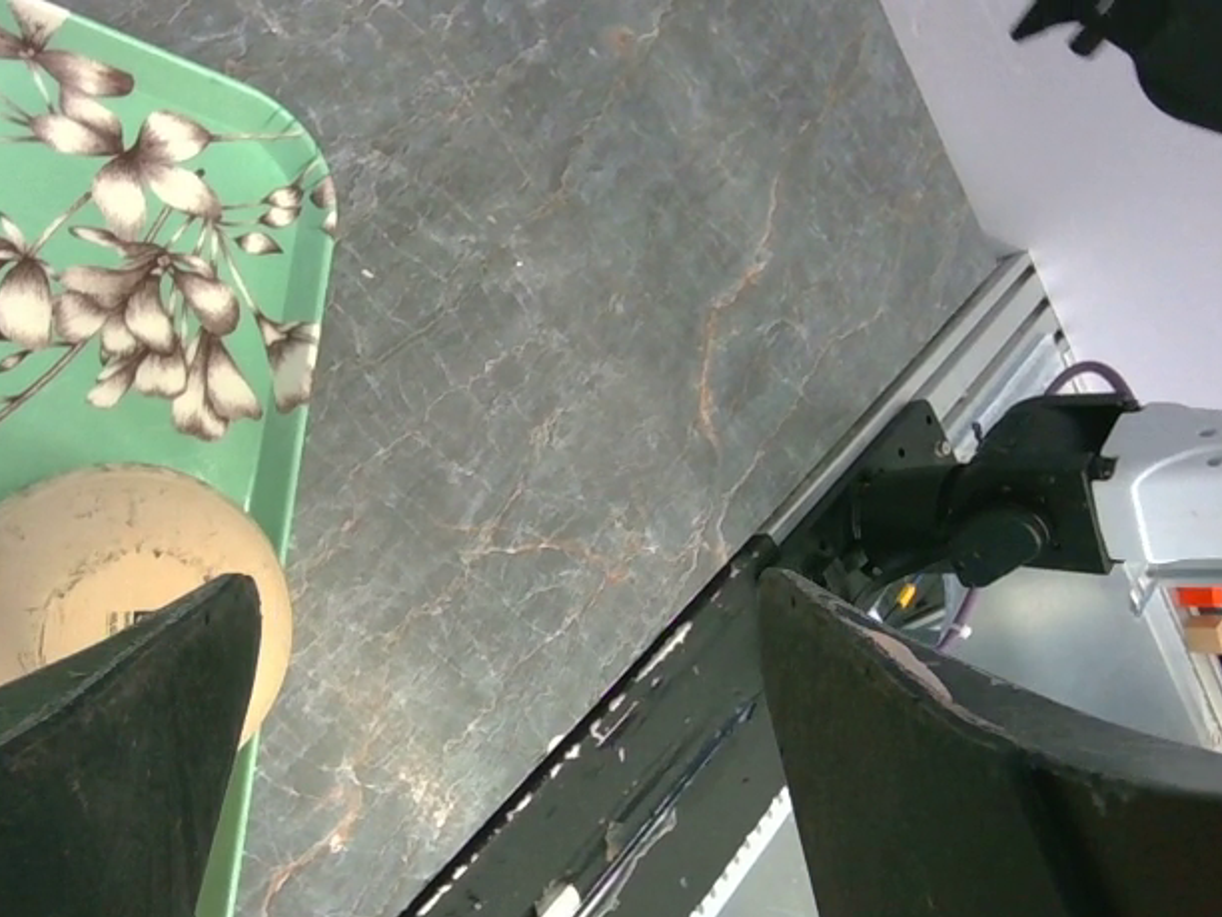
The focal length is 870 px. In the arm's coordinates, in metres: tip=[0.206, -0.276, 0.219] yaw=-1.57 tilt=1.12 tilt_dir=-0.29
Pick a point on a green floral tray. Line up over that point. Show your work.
Green floral tray: at (10, 304)
Going straight down, the gripper lands at: (226, 608)
Error right in the picture ≈ -0.079 m
Error up in the picture ≈ 0.102 m
Picture right, in the arm's axes = (cos(yaw), sin(yaw)) = (cos(-1.57), sin(-1.57)) = (0.001, -1.000)
Picture up, in the arm's axes = (-sin(yaw), cos(yaw)) = (1.000, 0.001)
Move = error right · picture right + error up · picture up = -0.079 · (0.001, -1.000) + 0.102 · (1.000, 0.001) = (0.102, 0.079) m
Goal = tip + move = (0.206, -0.276) + (0.102, 0.079) = (0.308, -0.197) m
Distance to move = √(0.102² + 0.079²) = 0.129 m
Lined up already (within 0.02 m)? 0.129 ≥ 0.02, so no
